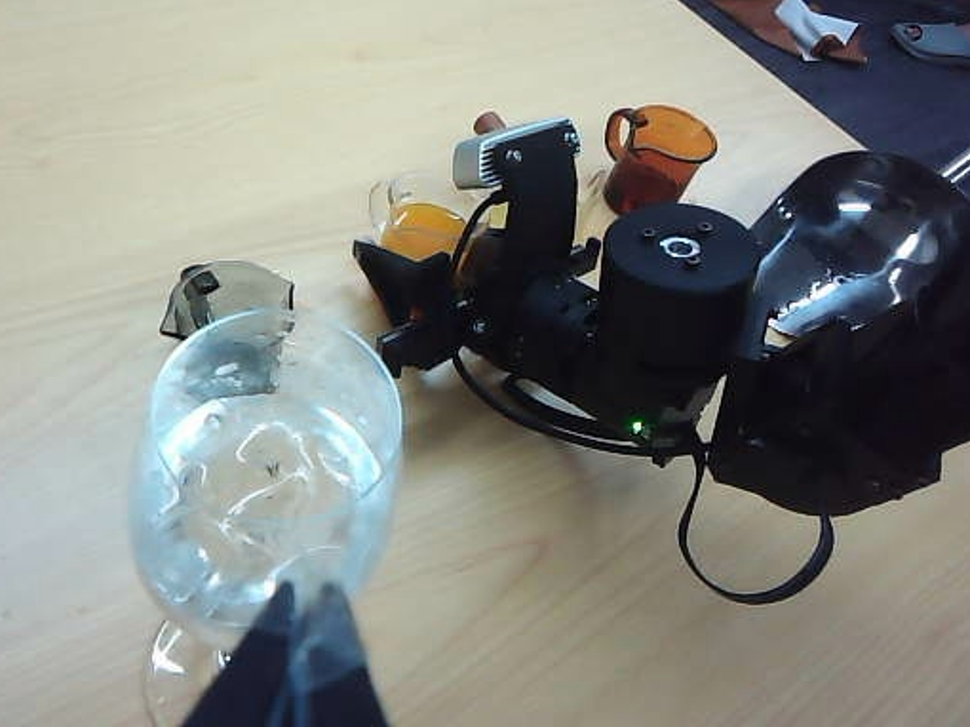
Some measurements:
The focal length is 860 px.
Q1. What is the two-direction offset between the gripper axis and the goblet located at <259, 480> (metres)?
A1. 0.026 metres left, 0.083 metres down.

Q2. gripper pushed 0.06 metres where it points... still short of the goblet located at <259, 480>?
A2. Yes.

